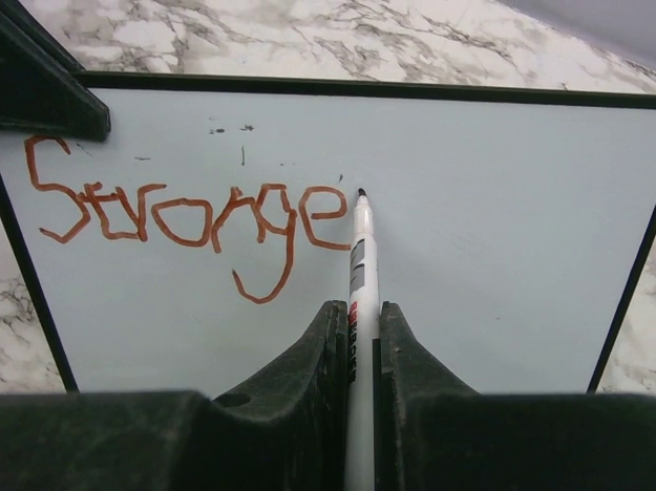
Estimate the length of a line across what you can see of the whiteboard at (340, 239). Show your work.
Physical size ≈ 29.5 cm
Endpoints: (7, 229), (646, 250)
Size in the image = √((646 - 7)² + (250 - 229)²) = 639 px
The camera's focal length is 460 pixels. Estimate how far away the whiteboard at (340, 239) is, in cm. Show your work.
Depth = focal length × physical size / size in the image = 460 × 29.5 / 639 = 21.2 cm
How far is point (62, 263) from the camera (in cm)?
20.3
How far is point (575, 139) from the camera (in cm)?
19.5
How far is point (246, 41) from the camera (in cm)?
43.6
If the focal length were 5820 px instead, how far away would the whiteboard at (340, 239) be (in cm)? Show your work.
Depth = focal length × physical size / size in the image = 5820 × 29.5 / 639 = 268.7 cm
